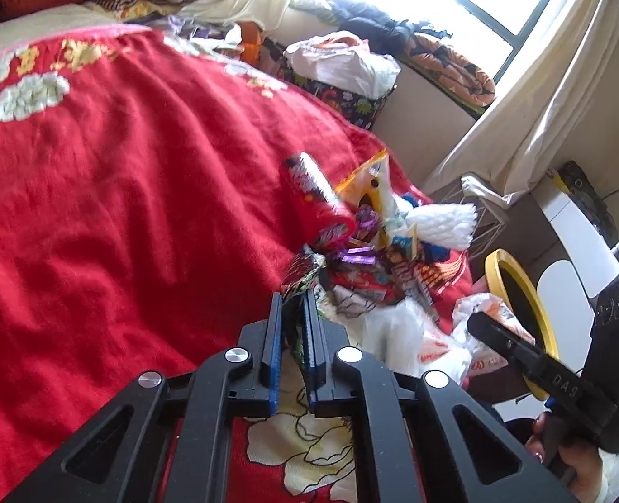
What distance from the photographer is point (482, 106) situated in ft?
3.537

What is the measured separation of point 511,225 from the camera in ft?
4.094

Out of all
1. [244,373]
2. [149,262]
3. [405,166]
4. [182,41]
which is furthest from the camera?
[405,166]

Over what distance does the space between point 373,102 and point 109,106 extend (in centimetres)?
106.9

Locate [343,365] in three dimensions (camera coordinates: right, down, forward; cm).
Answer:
(1.0, 3.3, 7.5)

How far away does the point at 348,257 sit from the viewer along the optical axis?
186 millimetres

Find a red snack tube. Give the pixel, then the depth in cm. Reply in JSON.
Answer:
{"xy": [319, 208], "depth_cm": 18.5}

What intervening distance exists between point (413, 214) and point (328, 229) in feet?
0.302

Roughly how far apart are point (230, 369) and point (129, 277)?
0.088 metres

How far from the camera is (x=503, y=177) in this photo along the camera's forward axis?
1.078 metres

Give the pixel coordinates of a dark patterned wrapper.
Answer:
[301,276]

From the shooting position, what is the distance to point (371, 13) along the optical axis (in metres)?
1.061

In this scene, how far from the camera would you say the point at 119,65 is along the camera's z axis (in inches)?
9.24

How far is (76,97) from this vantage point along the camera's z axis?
0.567 ft

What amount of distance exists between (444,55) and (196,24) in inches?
48.85

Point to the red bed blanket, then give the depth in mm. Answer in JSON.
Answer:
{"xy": [109, 183], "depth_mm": 133}

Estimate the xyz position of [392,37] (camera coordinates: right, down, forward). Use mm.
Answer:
(438, -1050, 1041)

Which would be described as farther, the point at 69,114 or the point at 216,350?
the point at 69,114

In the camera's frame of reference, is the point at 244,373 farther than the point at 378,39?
No

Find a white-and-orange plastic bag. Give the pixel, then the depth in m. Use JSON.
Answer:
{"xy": [426, 342], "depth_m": 0.139}

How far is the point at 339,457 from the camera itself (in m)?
0.115
